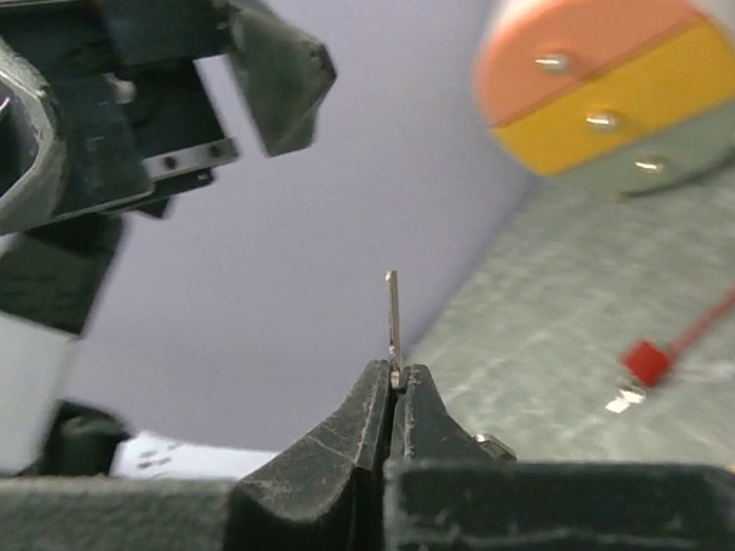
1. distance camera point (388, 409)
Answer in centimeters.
Approx. 11.1 centimeters.
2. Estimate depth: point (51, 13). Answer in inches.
Approx. 9.9 inches.
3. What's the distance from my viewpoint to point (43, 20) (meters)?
Approx. 0.250 meters.
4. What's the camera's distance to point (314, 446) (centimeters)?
Approx. 9.3 centimeters.
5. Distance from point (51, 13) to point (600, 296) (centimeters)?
Approx. 54.0 centimeters.
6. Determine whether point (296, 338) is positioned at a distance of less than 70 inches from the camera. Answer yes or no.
Yes.
